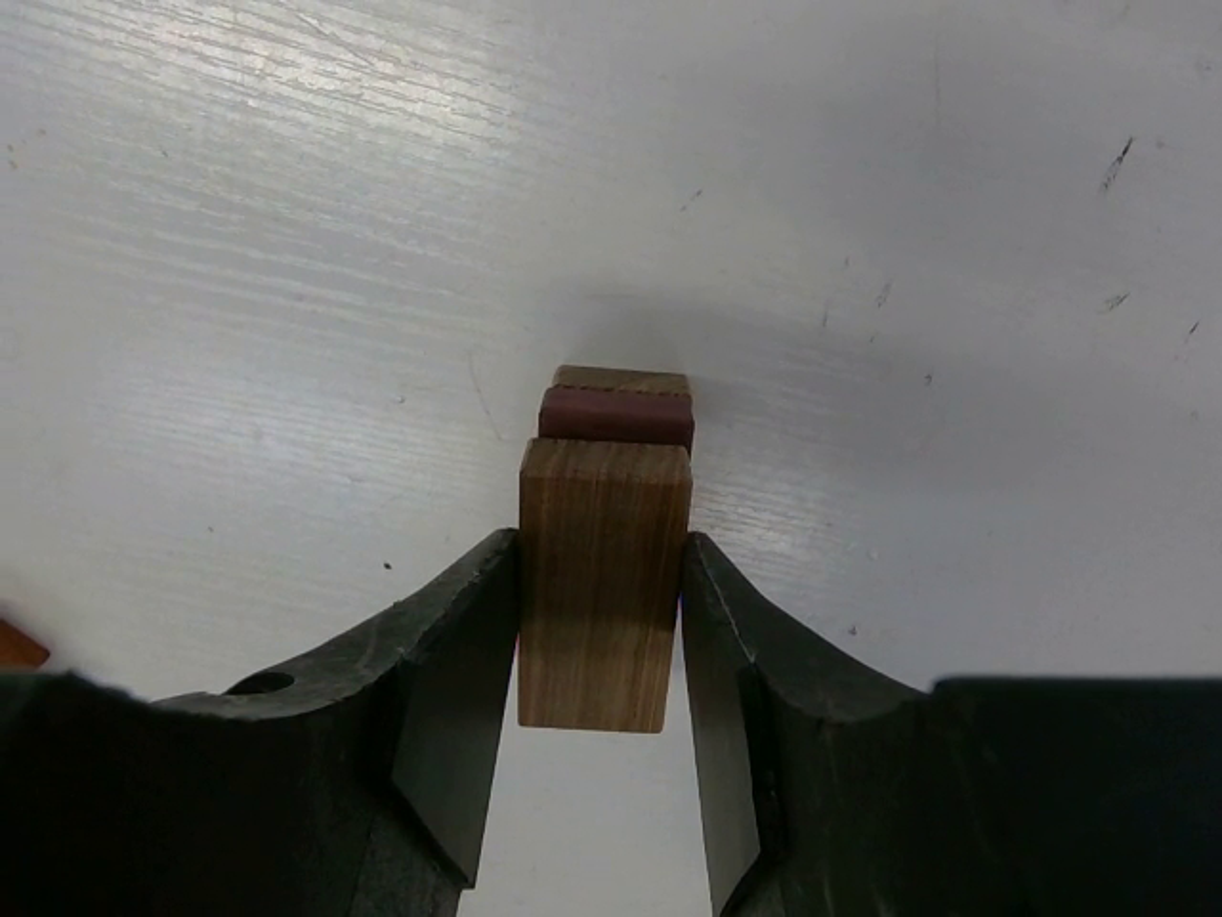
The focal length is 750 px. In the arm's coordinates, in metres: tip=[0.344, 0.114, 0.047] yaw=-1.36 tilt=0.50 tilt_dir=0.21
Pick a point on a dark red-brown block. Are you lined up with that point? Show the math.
Dark red-brown block: at (615, 415)
Spot straight below the gripper: (598, 549)
Gap right in the picture ≈ 0.003 m
Gap up in the picture ≈ 0.025 m
Picture right, in the arm's axes = (cos(yaw), sin(yaw)) = (cos(-1.36), sin(-1.36)) = (0.209, -0.978)
Picture up, in the arm's axes = (-sin(yaw), cos(yaw)) = (0.978, 0.209)
Move = gap right × picture right + gap up × picture up = 0.003 × (0.209, -0.978) + 0.025 × (0.978, 0.209) = (0.025, 0.002) m
New position = tip + move = (0.344, 0.114) + (0.025, 0.002) = (0.369, 0.116) m
Length of the move = √(0.025² + 0.002²) = 0.025 m
Lined up (within 0.02 m)? 0.025 ≥ 0.02, so no
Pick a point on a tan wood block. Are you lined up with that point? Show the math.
Tan wood block: at (600, 575)
Spot straight below the gripper: (598, 549)
Gap right in the picture ≈ 0.001 m
Gap up in the picture ≈ -0.001 m
Picture right, in the arm's axes = (cos(yaw), sin(yaw)) = (cos(-1.36), sin(-1.36)) = (0.209, -0.978)
Picture up, in the arm's axes = (-sin(yaw), cos(yaw)) = (0.978, 0.209)
Move = gap right × picture right + gap up × picture up = 0.001 × (0.209, -0.978) + (-0.001) × (0.978, 0.209) = (-0.001, -0.001) m
New position = tip + move = (0.344, 0.114) + (-0.001, -0.001) = (0.343, 0.113) m
Length of the move = √((-0.001)² + (-0.001)²) = 0.001 m
Lined up (within 0.02 m)? 0.001 < 0.02, so yes
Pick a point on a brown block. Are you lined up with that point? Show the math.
Brown block: at (621, 377)
Spot straight below the gripper: (598, 549)
Gap right in the picture ≈ 0.004 m
Gap up in the picture ≈ 0.028 m
Picture right, in the arm's axes = (cos(yaw), sin(yaw)) = (cos(-1.36), sin(-1.36)) = (0.209, -0.978)
Picture up, in the arm's axes = (-sin(yaw), cos(yaw)) = (0.978, 0.209)
Move = gap right × picture right + gap up × picture up = 0.004 × (0.209, -0.978) + 0.028 × (0.978, 0.209) = (0.028, 0.002) m
New position = tip + move = (0.344, 0.114) + (0.028, 0.002) = (0.372, 0.116) m
Length of the move = √(0.028² + 0.002²) = 0.028 m
Lined up (within 0.02 m)? 0.028 ≥ 0.02, so no
